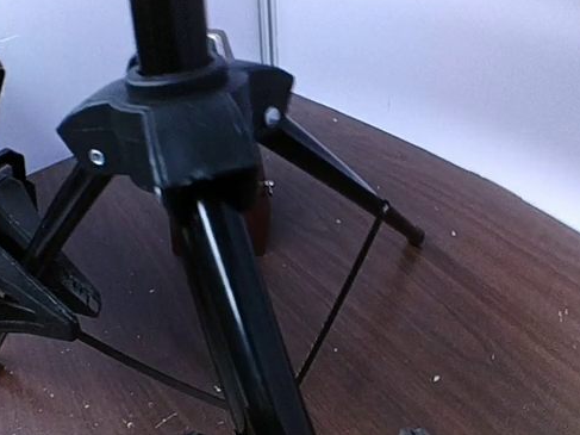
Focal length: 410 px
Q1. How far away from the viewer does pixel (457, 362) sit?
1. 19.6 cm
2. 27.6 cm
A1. 2

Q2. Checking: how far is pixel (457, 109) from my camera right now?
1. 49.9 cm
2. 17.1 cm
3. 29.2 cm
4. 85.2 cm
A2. 1

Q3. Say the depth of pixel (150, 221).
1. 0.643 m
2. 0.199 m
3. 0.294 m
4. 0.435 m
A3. 4

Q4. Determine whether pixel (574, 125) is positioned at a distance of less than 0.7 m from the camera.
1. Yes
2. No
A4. 1

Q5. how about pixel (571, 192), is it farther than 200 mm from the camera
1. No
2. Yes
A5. 2

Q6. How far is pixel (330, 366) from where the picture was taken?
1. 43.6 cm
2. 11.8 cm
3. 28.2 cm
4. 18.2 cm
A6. 3

